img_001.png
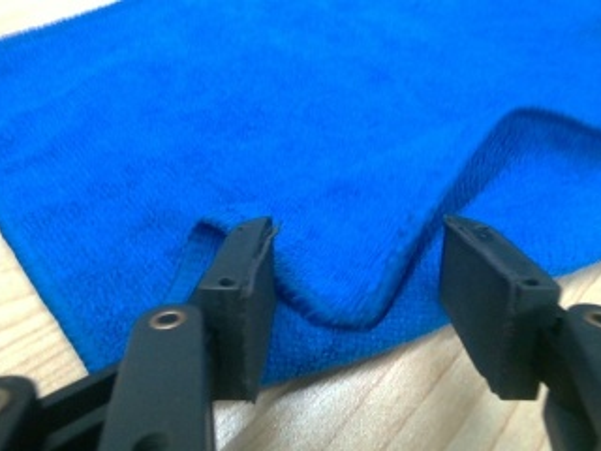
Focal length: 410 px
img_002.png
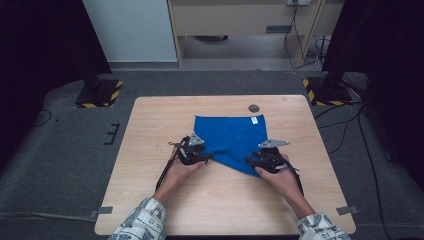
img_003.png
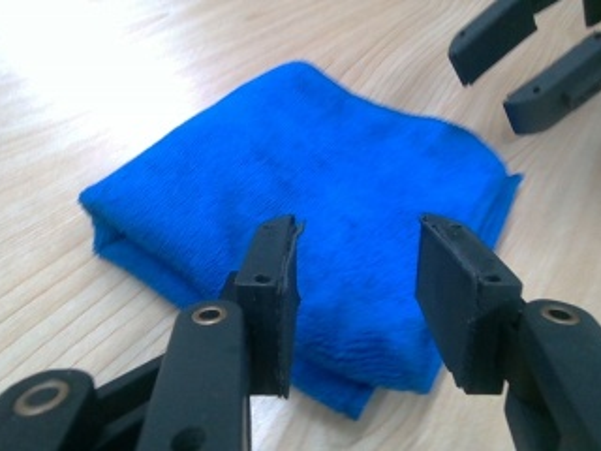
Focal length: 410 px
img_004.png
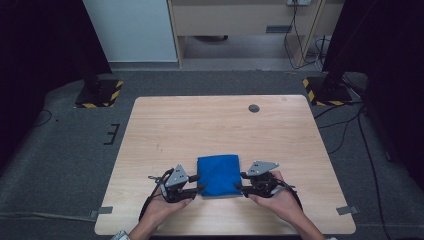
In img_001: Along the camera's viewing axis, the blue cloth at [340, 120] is 0.159m out.
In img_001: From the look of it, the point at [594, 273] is 0.116m from the camera.
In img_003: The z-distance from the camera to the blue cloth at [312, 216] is 0.174m.
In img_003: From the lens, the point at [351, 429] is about 0.133m away.
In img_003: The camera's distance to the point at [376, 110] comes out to 0.227m.
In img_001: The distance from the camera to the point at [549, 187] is 0.127m.
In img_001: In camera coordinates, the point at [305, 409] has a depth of 0.105m.
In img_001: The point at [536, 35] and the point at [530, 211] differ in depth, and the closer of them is the point at [530, 211].
